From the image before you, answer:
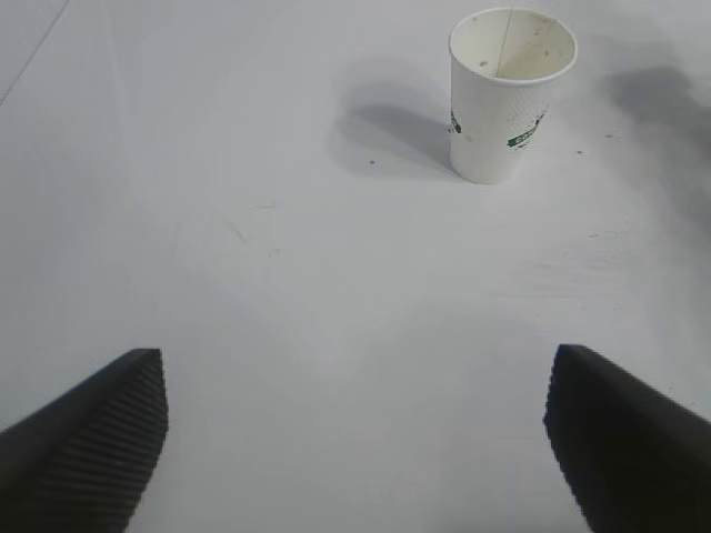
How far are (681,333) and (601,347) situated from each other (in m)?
0.061

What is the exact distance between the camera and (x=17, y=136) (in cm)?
52.6

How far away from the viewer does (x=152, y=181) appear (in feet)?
1.629

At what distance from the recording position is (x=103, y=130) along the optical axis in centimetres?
53.1

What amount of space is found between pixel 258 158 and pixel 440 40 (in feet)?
0.806

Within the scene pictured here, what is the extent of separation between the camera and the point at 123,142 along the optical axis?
523 millimetres

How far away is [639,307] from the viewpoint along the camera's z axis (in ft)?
1.400

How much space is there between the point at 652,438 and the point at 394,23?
604 mm

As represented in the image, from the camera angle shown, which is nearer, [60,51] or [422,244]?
[422,244]

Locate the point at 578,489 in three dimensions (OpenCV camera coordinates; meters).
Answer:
(0.042, 0.047, 0.113)

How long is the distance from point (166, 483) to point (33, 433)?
0.305 meters

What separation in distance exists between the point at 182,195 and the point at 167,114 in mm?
104

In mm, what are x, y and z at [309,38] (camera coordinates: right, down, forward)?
(-56, -226, 611)

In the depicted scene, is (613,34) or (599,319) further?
(613,34)

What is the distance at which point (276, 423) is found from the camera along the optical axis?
37.7 cm

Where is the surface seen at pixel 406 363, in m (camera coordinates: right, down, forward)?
(0.031, 0.079, 0.401)

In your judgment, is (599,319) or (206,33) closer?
(599,319)

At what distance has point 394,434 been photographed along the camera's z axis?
373 mm

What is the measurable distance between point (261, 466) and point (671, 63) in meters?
0.549

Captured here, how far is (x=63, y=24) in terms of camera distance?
0.623 metres

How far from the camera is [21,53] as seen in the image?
1.944 feet

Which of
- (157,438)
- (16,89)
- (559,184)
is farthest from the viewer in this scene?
(16,89)

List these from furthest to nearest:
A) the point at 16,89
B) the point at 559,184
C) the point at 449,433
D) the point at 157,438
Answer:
1. the point at 16,89
2. the point at 559,184
3. the point at 449,433
4. the point at 157,438
